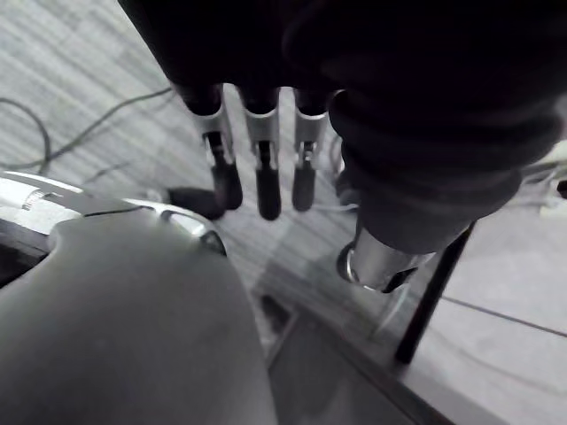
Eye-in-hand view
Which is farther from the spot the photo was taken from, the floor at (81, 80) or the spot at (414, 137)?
The floor at (81, 80).

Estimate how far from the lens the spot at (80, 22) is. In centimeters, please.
About 50.7 cm.

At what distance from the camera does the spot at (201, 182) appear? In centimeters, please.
About 58.1 cm.

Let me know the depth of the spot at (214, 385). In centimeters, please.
About 10.3 cm.

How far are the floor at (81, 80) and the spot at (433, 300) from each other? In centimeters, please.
About 98.7 cm.

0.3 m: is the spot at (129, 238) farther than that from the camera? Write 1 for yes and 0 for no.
0

